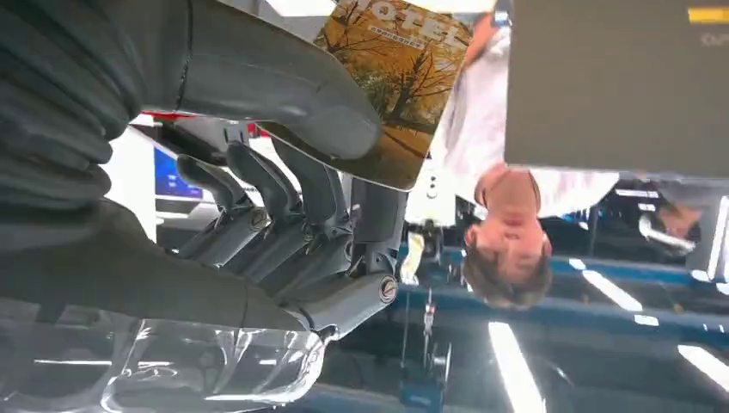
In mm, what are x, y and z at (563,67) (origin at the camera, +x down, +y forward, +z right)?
(-126, 328, 176)

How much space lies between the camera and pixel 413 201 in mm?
2195

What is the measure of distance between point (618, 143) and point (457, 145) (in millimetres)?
706

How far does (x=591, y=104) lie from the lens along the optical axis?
12.45 inches

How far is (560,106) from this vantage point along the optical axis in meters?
0.320

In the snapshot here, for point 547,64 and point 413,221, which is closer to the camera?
point 547,64

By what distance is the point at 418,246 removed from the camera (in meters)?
2.113

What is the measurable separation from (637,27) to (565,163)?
0.145 metres

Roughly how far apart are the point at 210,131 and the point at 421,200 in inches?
50.11

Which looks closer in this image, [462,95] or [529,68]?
[529,68]

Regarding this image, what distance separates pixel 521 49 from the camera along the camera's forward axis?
338 mm

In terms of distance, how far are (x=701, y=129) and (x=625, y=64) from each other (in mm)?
79

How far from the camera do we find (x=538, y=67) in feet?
1.088

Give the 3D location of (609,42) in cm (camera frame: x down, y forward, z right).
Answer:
(-14.7, 32.6, 21.6)

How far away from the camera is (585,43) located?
1.080 ft

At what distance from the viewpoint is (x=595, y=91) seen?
31.8cm
